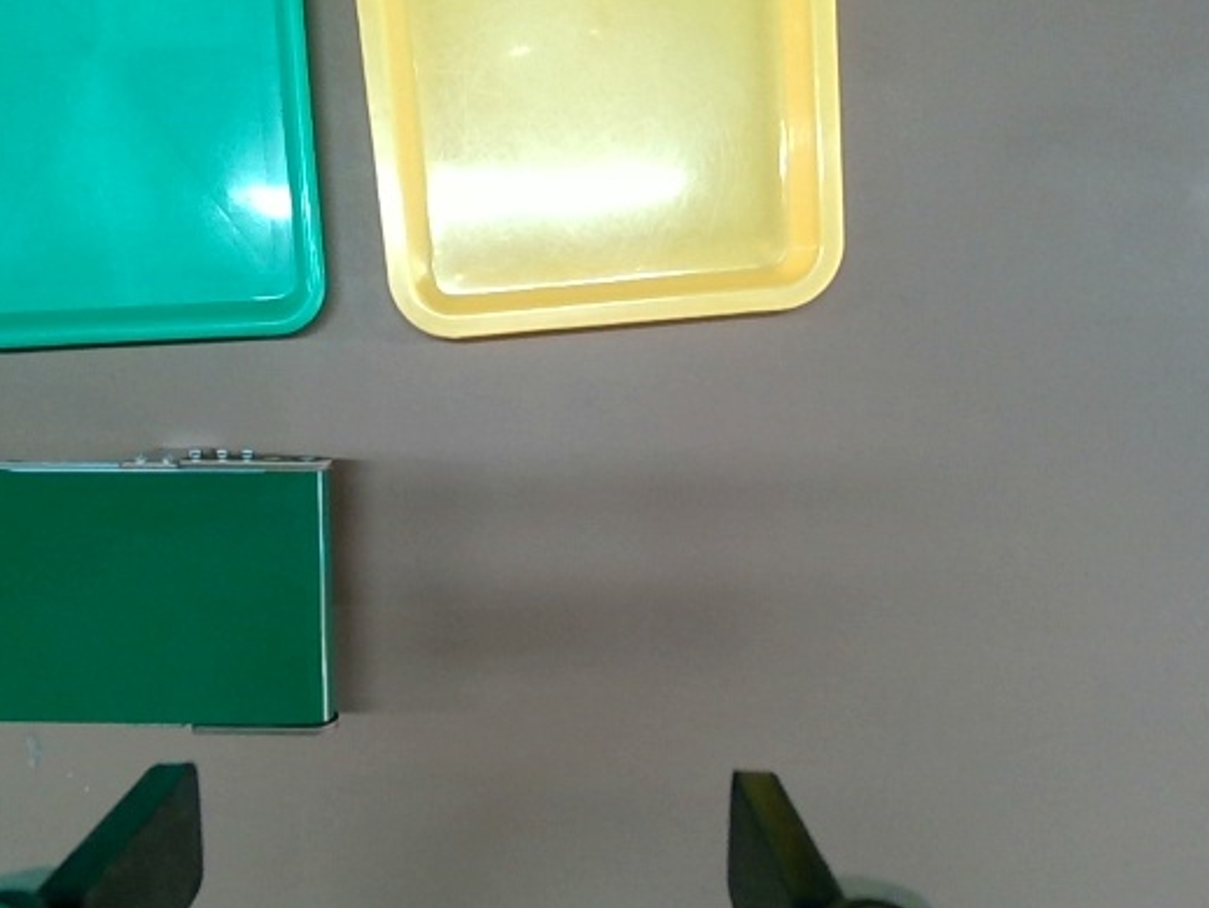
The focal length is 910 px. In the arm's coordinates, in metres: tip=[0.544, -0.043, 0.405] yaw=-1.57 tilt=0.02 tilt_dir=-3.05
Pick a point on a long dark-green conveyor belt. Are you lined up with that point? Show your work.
Long dark-green conveyor belt: pixel (50, 591)
Going straight down, the gripper lands at: (508, 474)
Offset right in the image ≈ -0.259 m
Offset up in the image ≈ -0.053 m
Image right, in the arm's axes = (cos(yaw), sin(yaw)) = (cos(-1.57), sin(-1.57)) = (0.001, -1.000)
Image up, in the arm's axes = (-sin(yaw), cos(yaw)) = (1.000, 0.001)
Move = offset right × image right + offset up × image up = -0.259 × (0.001, -1.000) + (-0.053) × (1.000, 0.001) = (-0.053, 0.259) m
Target = tip + move = (0.544, -0.043) + (-0.053, 0.259) = (0.491, 0.216) m
Distance to move = √((-0.053)² + 0.259²) = 0.264 m
Lined up (within 0.02 m)? 0.264 ≥ 0.02, so no
